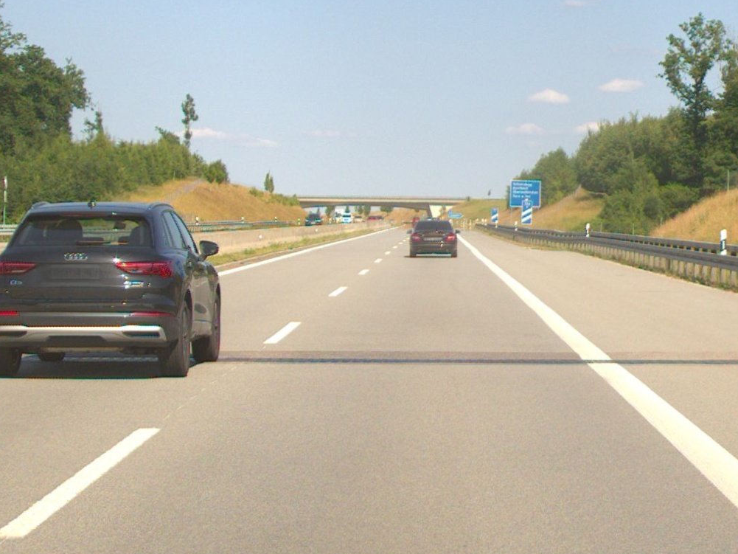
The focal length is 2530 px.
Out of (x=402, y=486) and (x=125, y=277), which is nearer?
(x=402, y=486)

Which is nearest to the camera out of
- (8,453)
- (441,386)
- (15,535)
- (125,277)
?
(15,535)

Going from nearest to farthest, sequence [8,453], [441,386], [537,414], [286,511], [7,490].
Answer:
[286,511]
[7,490]
[8,453]
[537,414]
[441,386]

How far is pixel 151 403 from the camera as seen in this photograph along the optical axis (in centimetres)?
1989

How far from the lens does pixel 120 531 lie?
39.6ft

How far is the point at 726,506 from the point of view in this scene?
13130 millimetres

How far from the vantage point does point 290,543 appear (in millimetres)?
11584

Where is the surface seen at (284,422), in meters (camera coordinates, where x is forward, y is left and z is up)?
(18.28, 0.61, -1.04)

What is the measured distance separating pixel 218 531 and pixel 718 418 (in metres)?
7.38

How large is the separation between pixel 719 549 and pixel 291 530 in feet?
6.81

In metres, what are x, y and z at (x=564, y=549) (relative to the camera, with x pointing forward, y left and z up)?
(11.47, -0.89, -1.23)

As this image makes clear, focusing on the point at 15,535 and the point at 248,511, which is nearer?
the point at 15,535

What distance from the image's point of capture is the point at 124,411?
62.4 ft

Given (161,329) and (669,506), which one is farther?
(161,329)

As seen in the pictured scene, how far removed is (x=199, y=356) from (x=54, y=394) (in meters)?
2.91

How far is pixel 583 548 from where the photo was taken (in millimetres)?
11504

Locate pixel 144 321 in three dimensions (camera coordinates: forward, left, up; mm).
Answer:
(20174, 1789, -352)

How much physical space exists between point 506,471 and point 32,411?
519 centimetres

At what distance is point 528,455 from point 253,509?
3281 millimetres

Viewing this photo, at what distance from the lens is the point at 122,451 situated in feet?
52.6

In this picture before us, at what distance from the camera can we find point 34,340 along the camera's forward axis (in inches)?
794

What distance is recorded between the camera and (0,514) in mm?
12667

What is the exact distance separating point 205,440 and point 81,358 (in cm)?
389
